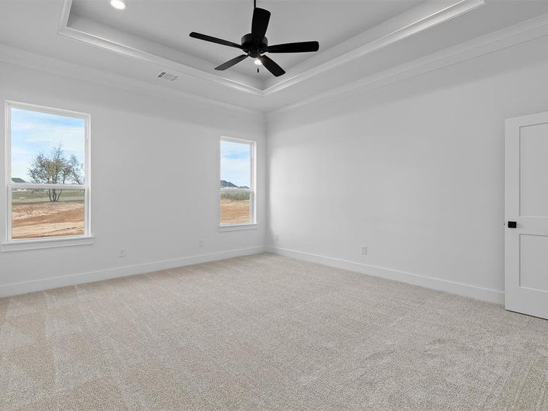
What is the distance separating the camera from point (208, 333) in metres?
2.59

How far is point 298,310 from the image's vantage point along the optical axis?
3.12 metres

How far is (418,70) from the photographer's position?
390cm

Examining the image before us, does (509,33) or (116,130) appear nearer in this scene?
(509,33)

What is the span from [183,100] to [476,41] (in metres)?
4.13

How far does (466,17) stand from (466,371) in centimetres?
318

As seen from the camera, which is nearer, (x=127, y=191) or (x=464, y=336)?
(x=464, y=336)

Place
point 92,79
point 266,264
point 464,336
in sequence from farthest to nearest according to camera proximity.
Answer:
point 266,264, point 92,79, point 464,336

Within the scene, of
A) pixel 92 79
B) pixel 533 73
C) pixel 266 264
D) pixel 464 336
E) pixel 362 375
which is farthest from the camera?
pixel 266 264

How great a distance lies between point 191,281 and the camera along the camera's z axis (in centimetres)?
412

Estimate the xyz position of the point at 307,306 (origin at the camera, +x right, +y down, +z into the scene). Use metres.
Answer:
(0.36, 1.10, 3.23)

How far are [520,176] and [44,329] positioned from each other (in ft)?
15.7

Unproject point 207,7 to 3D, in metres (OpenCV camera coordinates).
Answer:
(-0.72, -2.15, 3.21)

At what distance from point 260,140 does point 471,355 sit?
5.01m

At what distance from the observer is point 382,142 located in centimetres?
439

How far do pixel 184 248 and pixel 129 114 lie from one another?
2284 millimetres

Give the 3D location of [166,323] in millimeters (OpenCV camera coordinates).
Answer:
(-1012, 1107, 2777)

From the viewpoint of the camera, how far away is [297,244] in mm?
5679

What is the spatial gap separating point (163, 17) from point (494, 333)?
182 inches

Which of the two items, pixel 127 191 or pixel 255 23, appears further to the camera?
pixel 127 191

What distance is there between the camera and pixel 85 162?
162 inches

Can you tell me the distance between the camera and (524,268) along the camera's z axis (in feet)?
9.96

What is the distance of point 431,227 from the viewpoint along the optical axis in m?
3.90
